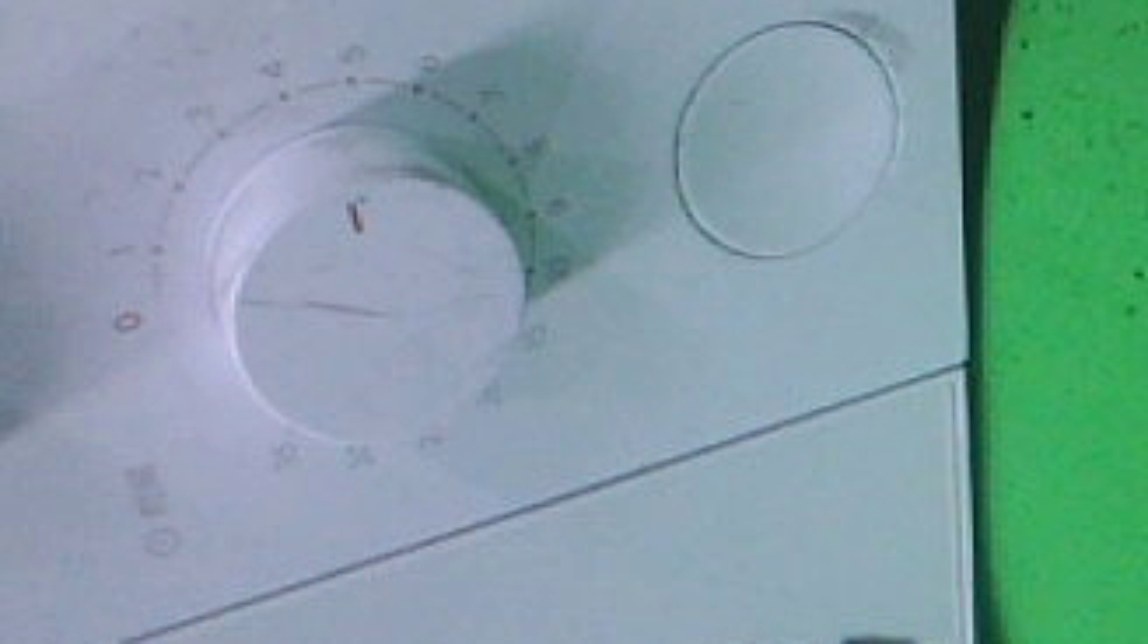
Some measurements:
the round button @ [785, 134] width (real) (millimetres) ... 35
the round button @ [785, 134] z distance from camera (millimetres) ... 245
